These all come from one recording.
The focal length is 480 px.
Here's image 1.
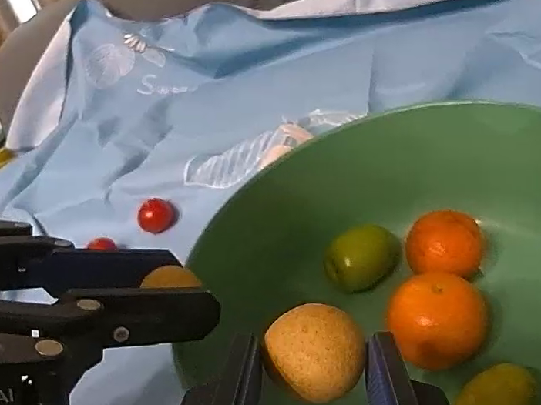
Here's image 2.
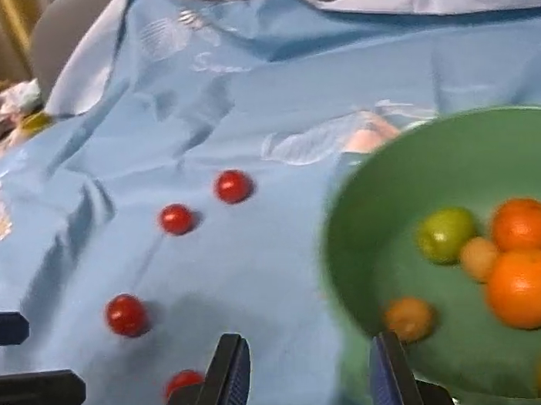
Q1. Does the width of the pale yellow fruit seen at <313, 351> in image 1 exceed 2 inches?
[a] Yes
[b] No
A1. b

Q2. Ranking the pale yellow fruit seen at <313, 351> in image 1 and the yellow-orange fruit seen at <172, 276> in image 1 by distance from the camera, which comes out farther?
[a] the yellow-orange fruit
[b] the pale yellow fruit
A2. a

